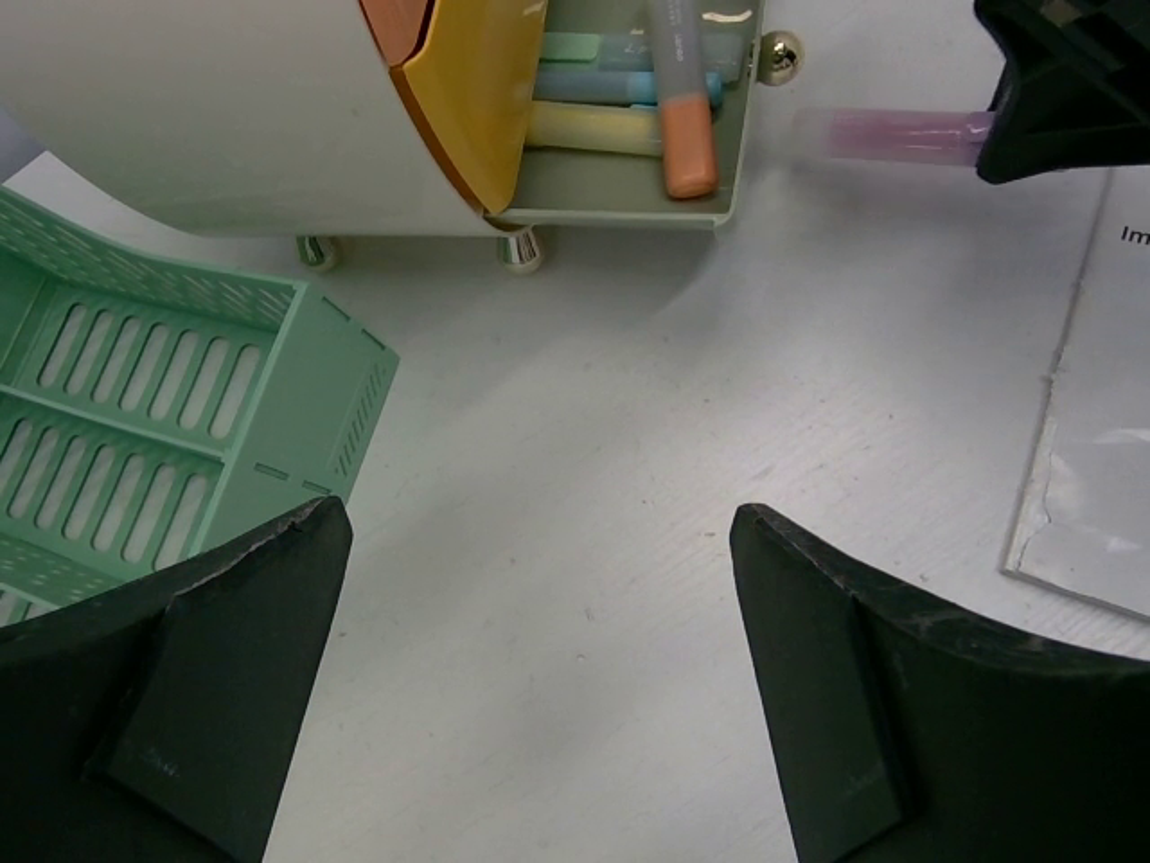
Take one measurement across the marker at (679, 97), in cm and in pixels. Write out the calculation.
Real size ≈ 2.1 cm
Edge pixels: (660, 100), (707, 95)
Apparent size = √((707 − 660)² + (100 − 95)²) = 47 px
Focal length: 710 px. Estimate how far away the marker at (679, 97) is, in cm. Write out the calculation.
Depth = focal length × real size ÷ apparent size = 710 × 2.1 ÷ 47 = 31.7 cm
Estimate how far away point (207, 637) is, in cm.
9.3
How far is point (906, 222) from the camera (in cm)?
33.9
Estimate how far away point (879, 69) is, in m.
0.36
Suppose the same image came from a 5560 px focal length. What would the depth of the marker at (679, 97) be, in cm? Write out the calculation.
Depth = focal length × real size ÷ apparent size = 5560 × 2.1 ÷ 47 = 248.4 cm
